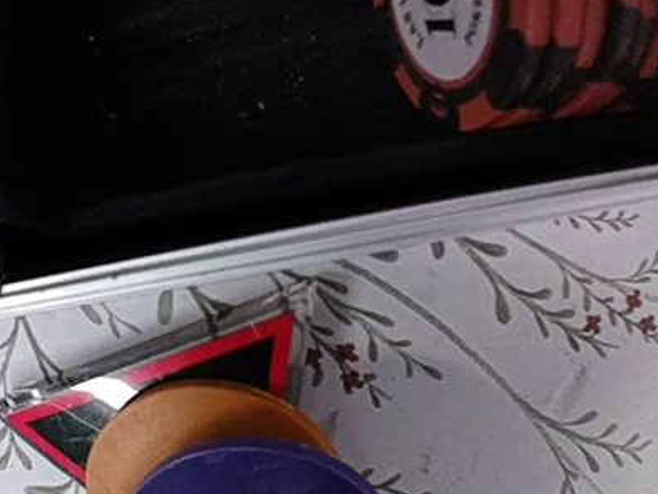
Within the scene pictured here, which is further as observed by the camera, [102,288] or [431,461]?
[431,461]

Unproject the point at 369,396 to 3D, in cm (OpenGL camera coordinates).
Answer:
(0.8, -2.8, -10.4)

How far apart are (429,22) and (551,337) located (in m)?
0.062

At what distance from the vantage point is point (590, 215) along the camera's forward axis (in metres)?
0.100

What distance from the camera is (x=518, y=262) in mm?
101

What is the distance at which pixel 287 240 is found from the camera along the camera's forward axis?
0.069 m

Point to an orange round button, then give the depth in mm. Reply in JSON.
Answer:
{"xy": [185, 429], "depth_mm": 89}

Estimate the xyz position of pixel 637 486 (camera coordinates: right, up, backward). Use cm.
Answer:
(7.0, -5.2, -10.8)

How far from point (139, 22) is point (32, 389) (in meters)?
0.074

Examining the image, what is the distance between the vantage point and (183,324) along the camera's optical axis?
0.102 m

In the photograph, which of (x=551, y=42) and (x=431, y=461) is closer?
(x=551, y=42)

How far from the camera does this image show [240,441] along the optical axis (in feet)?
0.257

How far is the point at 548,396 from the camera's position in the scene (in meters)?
0.104

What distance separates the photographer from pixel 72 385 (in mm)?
94

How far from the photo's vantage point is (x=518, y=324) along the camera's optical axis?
102mm

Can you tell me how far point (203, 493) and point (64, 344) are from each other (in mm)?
45

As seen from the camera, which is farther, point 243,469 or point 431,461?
point 431,461

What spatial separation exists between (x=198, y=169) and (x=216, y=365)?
0.110 ft
